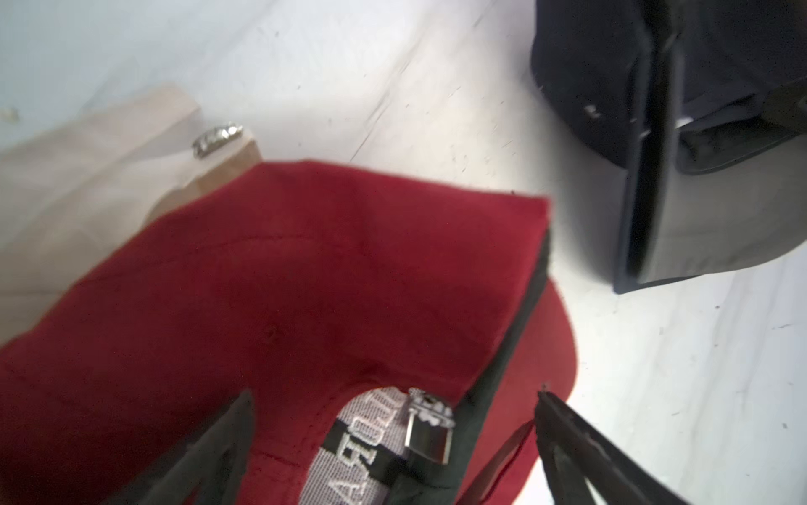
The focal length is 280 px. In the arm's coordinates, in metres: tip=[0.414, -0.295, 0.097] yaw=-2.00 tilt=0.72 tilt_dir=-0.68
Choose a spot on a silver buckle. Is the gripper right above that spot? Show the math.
Silver buckle: at (430, 428)
Going straight down, the gripper lands at: (379, 384)
Gap right in the image ~ 0.020 m
Gap up in the image ~ -0.015 m
Image right, in the arm's axes = (cos(yaw), sin(yaw)) = (cos(-2.00), sin(-2.00)) = (-0.416, -0.909)
Image up, in the arm's axes = (-sin(yaw), cos(yaw)) = (0.909, -0.416)
Move = gap right * image right + gap up * image up = 0.020 * (-0.416, -0.909) + (-0.015) * (0.909, -0.416) = (-0.022, -0.012) m
New position = tip + move = (0.414, -0.295) + (-0.022, -0.012) = (0.392, -0.307) m
Distance to move = sqrt((-0.022)**2 + (-0.012)**2) = 0.025 m
Lined up (within 0.02 m)? 0.025 >= 0.02, so no
